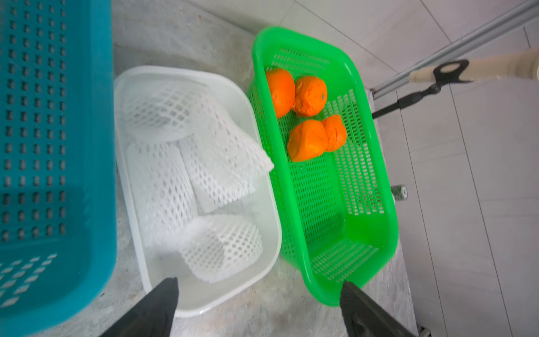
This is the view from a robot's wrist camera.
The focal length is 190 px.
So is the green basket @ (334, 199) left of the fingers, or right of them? My answer: right.
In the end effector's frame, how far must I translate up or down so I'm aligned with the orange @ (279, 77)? In the gripper's own frame, the vertical correction needed to align with the orange @ (279, 77) is 84 mm up.
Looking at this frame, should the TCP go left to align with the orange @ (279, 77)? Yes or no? No
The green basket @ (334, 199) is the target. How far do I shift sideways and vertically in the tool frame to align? To center the green basket @ (334, 199) on the tool axis, the gripper moves 161 mm right and 143 mm down.
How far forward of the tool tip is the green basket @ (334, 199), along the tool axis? Something like 289 mm.
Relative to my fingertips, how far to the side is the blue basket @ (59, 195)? 201 mm left.
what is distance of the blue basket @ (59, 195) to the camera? The blue basket @ (59, 195) sits about 186 mm away.
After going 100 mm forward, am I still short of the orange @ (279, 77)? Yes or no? Yes
